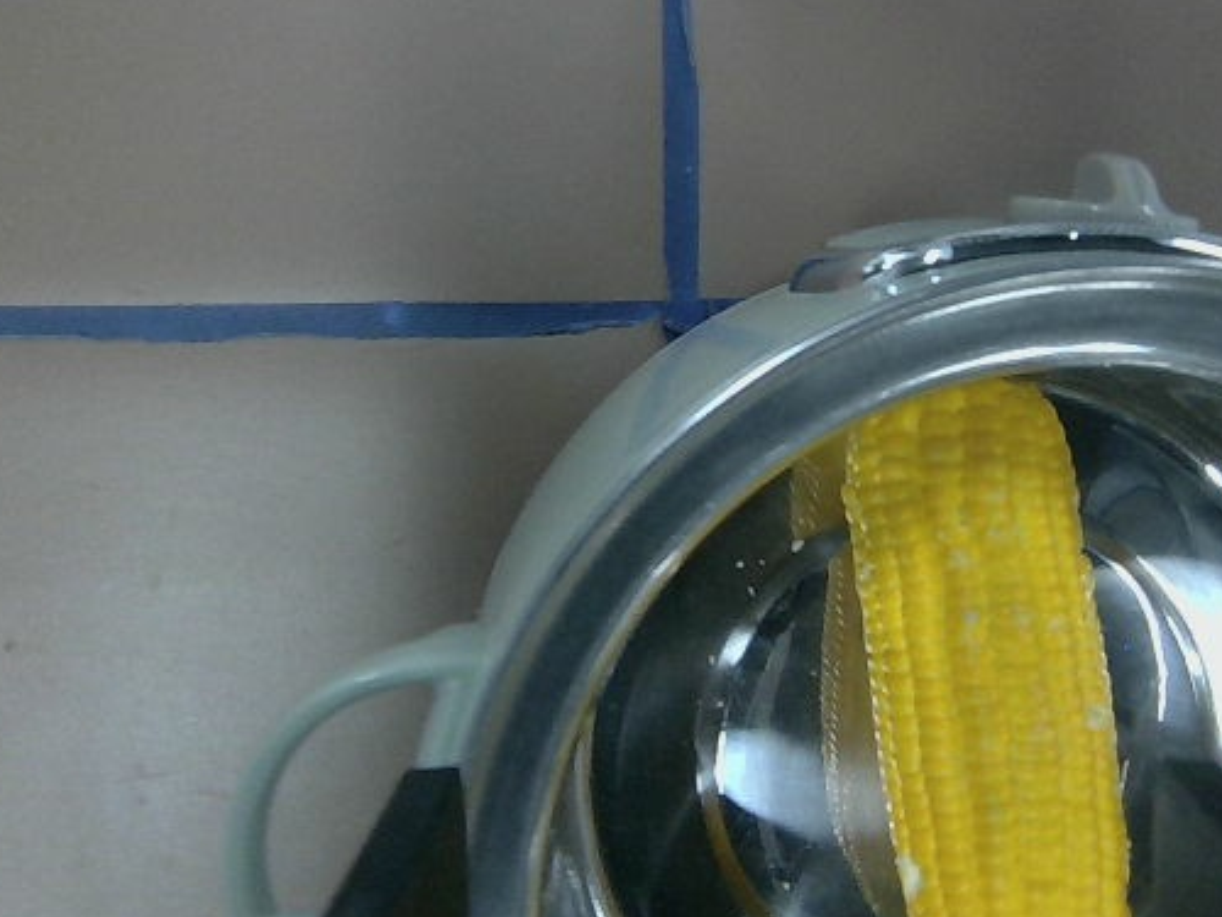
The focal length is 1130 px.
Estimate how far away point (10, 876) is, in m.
0.327
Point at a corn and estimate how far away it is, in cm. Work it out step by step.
Position in the image: (991, 698)
Endpoints: (870, 697), (1102, 666)
Span in the image = √((1102 − 870)² + (697 − 666)²) = 234 px
Real span ≈ 5.5 cm
Distance from the camera = focal length × real span ÷ span in the image = 1130 × 5.5 ÷ 234 = 26.6 cm
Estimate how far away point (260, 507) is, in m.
0.331
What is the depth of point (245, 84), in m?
0.329
